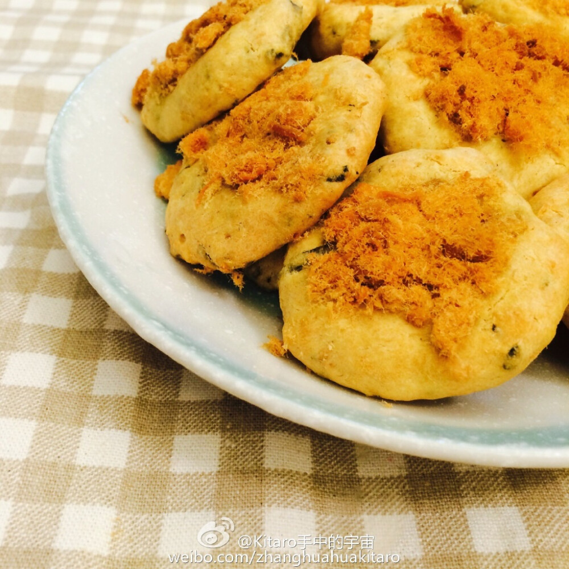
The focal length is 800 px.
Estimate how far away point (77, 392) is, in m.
0.175
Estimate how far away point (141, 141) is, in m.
0.208
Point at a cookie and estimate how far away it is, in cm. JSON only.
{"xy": [273, 163], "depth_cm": 16.8}
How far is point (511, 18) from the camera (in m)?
0.195
